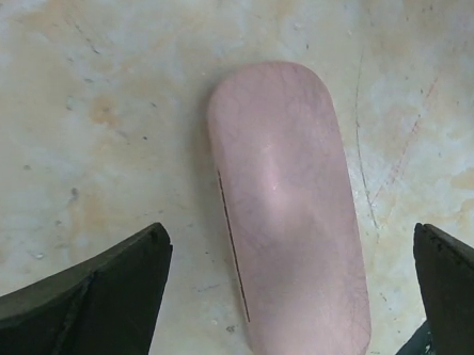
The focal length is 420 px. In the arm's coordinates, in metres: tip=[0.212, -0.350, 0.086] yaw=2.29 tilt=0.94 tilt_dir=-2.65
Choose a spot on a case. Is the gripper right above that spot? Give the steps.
Case: pixel (284, 225)
Where the gripper would land: (269, 228)
Gap right in the image: about 0.007 m
Gap up in the image: about 0.000 m
Image right, in the arm's axes = (cos(yaw), sin(yaw)) = (cos(2.29), sin(2.29)) = (-0.659, 0.752)
Image up, in the arm's axes = (-sin(yaw), cos(yaw)) = (-0.752, -0.659)
Move = gap right * image right + gap up * image up = 0.007 * (-0.659, 0.752) + 0.000 * (-0.752, -0.659) = (-0.005, 0.005) m
Goal = tip + move = (0.212, -0.350) + (-0.005, 0.005) = (0.207, -0.345) m
Length of the move = sqrt((-0.005)^2 + 0.005^2) = 0.007 m
Lined up (within 0.02 m)? 0.007 < 0.02, so yes
